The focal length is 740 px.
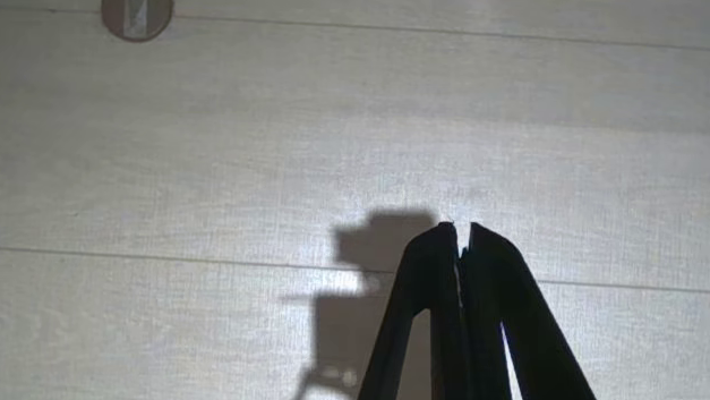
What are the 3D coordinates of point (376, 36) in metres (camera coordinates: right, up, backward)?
(0.019, 0.130, -0.612)

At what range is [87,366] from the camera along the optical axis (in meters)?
0.59

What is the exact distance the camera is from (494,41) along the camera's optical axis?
23.88 inches

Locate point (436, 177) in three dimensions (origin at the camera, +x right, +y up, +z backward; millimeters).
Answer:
(66, 18, -595)

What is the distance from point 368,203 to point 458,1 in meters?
0.18

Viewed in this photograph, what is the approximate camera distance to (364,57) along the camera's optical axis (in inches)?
24.05

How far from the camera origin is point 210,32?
2.036ft

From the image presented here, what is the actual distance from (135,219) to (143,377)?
0.13m

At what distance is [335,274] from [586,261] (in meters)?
0.20

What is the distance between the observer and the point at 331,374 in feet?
1.91

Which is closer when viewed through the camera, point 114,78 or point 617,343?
point 617,343

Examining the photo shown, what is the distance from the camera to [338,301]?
23.13 inches

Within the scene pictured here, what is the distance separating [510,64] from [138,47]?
30.0cm

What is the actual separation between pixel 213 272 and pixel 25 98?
8.22 inches

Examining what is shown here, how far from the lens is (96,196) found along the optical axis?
610mm

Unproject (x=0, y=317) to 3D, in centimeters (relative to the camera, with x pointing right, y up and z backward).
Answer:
(-28.4, -9.5, -60.1)

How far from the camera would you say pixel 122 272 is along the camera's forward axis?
0.60 metres

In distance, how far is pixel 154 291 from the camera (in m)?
0.60

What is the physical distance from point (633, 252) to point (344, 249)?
9.09 inches
